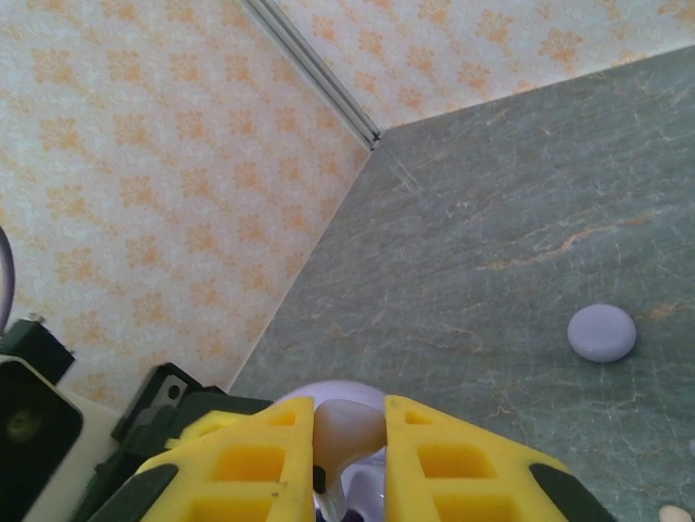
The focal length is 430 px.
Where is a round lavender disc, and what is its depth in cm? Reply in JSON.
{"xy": [602, 332], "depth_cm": 33.6}
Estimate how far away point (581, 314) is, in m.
0.357
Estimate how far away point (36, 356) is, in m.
0.135
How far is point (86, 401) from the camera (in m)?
0.154
